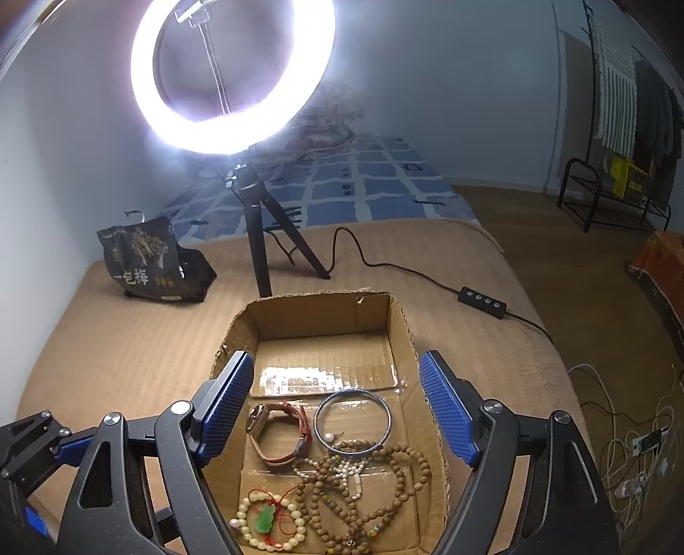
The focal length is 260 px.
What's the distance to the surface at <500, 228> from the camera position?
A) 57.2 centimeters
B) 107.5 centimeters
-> B)
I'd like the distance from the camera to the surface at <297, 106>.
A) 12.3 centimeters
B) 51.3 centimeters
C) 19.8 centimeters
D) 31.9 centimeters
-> C)
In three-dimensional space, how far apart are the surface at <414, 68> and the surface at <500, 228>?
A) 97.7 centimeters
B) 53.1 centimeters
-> A)
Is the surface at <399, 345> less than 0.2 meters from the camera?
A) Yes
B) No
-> B)
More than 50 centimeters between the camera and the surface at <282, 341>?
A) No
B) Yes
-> A)
